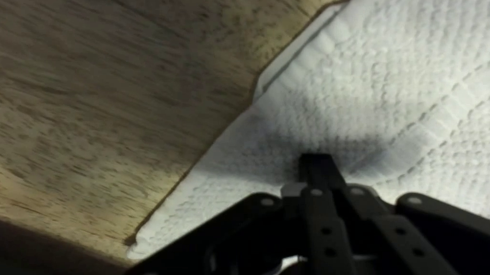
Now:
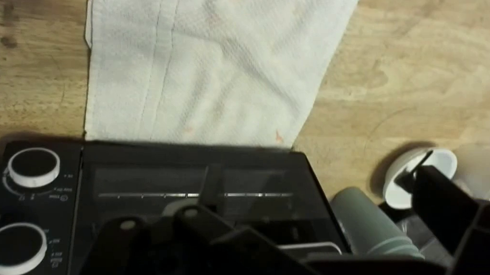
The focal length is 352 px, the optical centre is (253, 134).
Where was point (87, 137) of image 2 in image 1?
out of view
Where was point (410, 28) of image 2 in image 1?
out of view
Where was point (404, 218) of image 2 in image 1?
out of view
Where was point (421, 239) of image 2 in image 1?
out of view
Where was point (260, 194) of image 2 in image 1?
out of view
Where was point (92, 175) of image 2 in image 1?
out of view
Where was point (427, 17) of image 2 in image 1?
out of view
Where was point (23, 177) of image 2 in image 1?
out of view
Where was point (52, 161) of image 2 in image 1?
out of view
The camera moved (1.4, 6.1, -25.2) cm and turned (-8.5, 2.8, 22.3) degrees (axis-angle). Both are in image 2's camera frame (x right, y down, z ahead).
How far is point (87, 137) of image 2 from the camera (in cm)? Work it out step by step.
In image 1: out of view, so can't triangulate
Depth ≈ 41.7 cm
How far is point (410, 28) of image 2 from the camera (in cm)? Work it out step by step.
In image 1: out of view, so can't triangulate
Depth ≈ 44.9 cm
